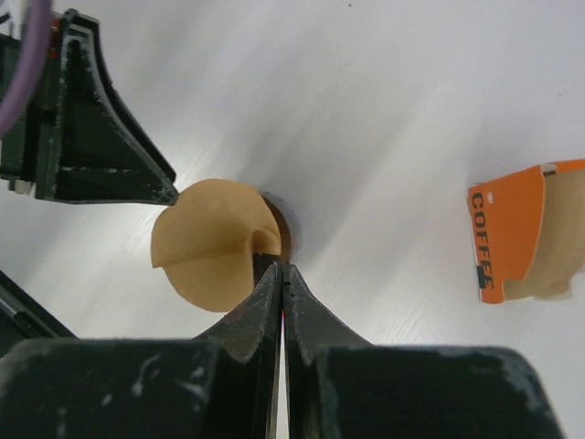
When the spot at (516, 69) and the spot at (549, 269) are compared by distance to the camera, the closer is the spot at (549, 269).
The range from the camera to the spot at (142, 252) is 454 millimetres.
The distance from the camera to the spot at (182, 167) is 451 millimetres.
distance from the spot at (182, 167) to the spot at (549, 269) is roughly 411 millimetres
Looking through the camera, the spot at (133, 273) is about 454 millimetres away.
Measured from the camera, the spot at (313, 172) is 425 millimetres away.
